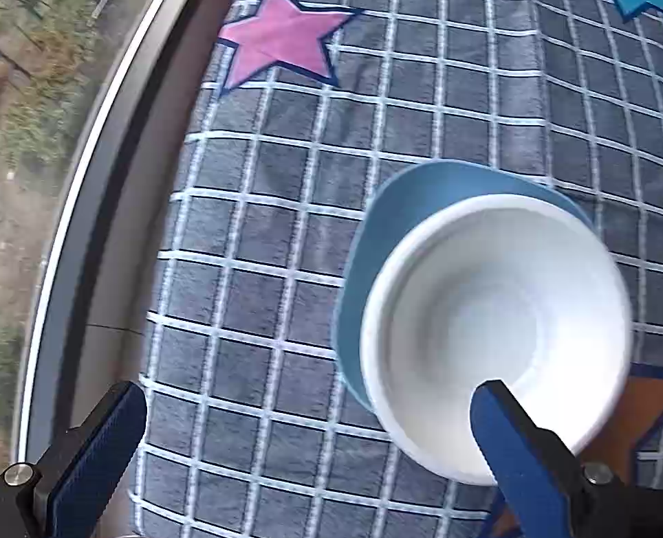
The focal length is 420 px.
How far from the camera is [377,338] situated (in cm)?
18.0

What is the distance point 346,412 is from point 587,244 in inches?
6.28

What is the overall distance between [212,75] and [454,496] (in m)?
0.329

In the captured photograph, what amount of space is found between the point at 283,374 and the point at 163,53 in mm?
819

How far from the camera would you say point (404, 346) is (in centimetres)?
20.2

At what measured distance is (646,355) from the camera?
22.0 cm

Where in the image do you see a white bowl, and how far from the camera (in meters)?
[495,328], 0.223 meters

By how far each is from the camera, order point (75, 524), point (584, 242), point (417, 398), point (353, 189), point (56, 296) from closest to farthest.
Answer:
point (75, 524) → point (584, 242) → point (417, 398) → point (353, 189) → point (56, 296)

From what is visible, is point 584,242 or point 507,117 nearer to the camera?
point 584,242

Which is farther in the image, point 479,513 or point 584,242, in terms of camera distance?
point 479,513

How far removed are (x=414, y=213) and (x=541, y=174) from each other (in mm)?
98

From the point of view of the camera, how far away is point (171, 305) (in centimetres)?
25.2

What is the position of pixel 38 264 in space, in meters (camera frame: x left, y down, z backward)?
(0.605, -0.010, -0.726)

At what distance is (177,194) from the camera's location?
0.894ft

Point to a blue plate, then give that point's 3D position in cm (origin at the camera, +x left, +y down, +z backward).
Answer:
(446, 192), at (-6.4, -4.2, -22.6)

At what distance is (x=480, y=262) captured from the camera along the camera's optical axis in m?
0.210

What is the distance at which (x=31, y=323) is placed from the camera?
69.3 cm

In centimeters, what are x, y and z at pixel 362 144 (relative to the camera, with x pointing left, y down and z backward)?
(-2.0, -8.0, -26.6)

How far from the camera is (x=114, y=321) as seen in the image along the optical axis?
788 mm
